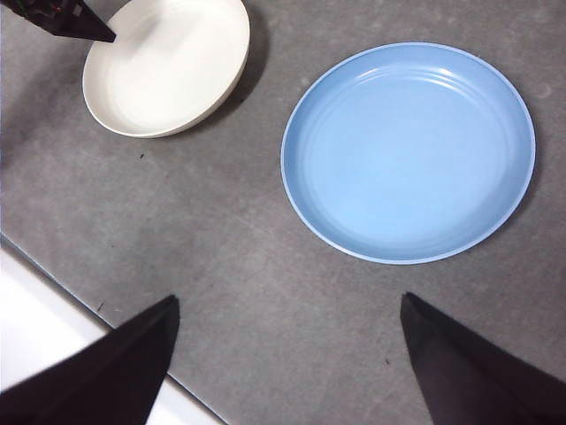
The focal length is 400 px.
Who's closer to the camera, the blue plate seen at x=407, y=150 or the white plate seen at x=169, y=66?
blue plate

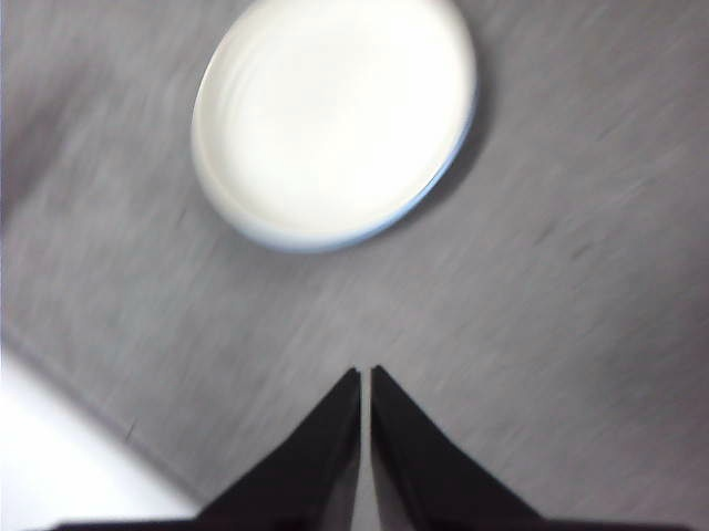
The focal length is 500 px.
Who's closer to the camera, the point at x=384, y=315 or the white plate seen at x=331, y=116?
point at x=384, y=315

